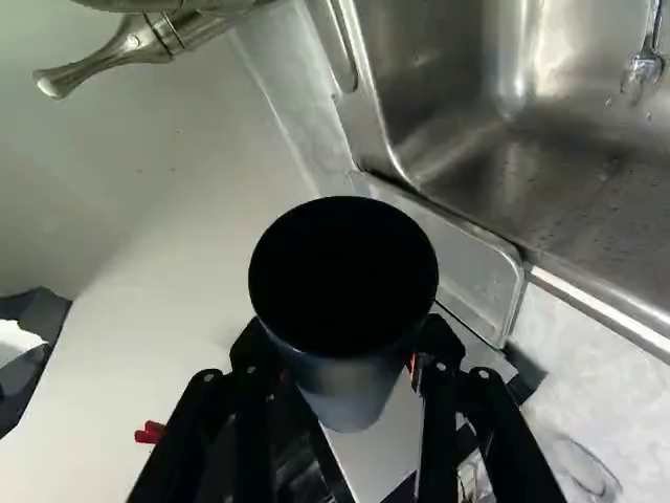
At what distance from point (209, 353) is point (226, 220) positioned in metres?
0.332

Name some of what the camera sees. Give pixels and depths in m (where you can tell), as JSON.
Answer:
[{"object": "shallow metal tray", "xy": [467, 275], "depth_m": 0.366}, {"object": "dark cup", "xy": [355, 393]}]

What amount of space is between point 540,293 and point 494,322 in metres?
0.137

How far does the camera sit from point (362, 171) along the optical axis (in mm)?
457

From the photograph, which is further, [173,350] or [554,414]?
[173,350]

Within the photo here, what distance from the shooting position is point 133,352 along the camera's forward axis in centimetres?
48.6

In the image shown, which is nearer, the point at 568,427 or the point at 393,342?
the point at 393,342

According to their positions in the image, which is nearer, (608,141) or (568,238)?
(568,238)

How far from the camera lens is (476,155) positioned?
35.7 cm

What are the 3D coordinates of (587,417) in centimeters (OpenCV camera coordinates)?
(33.5, 21.6, 33.1)

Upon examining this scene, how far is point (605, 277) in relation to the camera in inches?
8.15

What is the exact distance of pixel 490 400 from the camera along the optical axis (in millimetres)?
106

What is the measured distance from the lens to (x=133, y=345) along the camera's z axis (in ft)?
1.570

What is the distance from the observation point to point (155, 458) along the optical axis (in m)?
0.086

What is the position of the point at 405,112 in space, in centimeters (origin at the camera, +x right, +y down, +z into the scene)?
(8.1, -19.5, 32.9)

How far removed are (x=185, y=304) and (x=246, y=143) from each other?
1.072ft

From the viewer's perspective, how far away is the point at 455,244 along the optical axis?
1.082 ft
